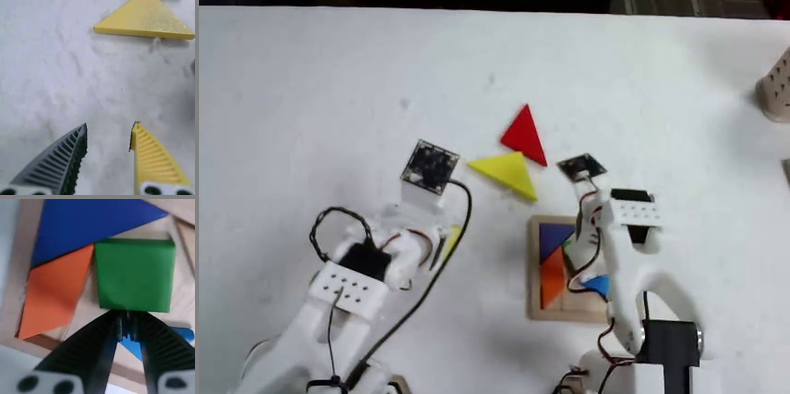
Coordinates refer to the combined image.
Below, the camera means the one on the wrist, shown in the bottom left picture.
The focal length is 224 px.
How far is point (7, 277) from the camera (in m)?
0.120
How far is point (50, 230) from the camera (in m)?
0.099
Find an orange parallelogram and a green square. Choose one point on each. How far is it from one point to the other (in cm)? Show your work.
Orange parallelogram: at (54, 290), depth: about 11.2 cm
Green square: at (134, 274), depth: about 10.2 cm
Offset across the image: about 4.0 cm
Depth offset = 11.2 - 10.2 = 1.0 cm
Total distance = sqrt(offset across the image^2 + depth offset^2) = sqrt(4.0^2 + 1.0^2) = 4.1 cm
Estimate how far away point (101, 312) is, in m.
0.127
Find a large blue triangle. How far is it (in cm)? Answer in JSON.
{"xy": [84, 212], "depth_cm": 9.3}
